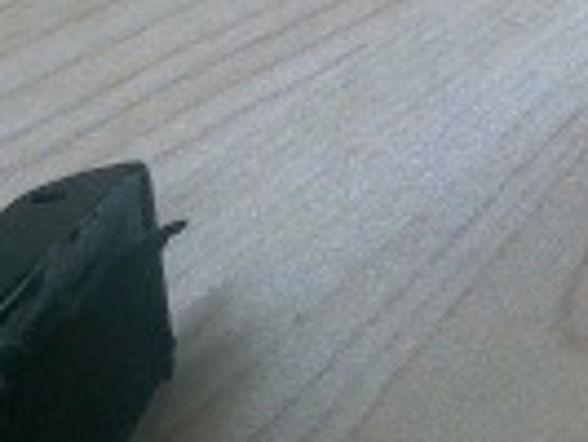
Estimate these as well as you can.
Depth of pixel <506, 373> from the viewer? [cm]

10.3 centimetres

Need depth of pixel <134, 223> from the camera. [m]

0.094 metres

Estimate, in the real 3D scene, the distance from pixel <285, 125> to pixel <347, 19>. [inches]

0.7 inches

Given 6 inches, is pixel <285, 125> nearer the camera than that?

Yes

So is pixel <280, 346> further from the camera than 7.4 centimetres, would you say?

Yes

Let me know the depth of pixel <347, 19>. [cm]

12.6 centimetres

